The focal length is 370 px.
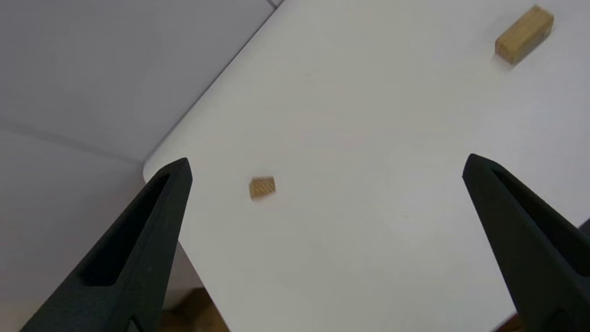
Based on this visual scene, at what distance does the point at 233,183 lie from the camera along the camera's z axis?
2.099 feet

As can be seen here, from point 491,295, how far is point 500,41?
0.310m

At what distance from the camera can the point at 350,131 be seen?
560 mm

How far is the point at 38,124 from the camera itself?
0.580 metres

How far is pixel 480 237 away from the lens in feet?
1.447

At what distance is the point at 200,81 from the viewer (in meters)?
0.708

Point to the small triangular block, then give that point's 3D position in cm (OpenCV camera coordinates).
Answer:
(263,187), at (-5.2, 3.5, 59.9)

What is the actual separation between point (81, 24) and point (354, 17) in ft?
1.323

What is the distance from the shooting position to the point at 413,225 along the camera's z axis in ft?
1.583

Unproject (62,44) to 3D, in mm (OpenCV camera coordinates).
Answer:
(-323, -169, 526)

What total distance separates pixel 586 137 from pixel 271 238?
43.5 centimetres

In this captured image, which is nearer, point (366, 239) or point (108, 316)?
point (108, 316)

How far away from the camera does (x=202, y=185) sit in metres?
0.671

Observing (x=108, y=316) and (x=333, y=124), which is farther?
(x=333, y=124)

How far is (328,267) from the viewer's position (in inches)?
20.55

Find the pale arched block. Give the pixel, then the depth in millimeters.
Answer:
(524, 33), 445 millimeters

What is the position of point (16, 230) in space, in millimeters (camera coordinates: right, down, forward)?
(-517, 121, 686)

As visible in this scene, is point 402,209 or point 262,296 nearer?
point 402,209

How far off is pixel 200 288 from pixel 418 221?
3.953 feet
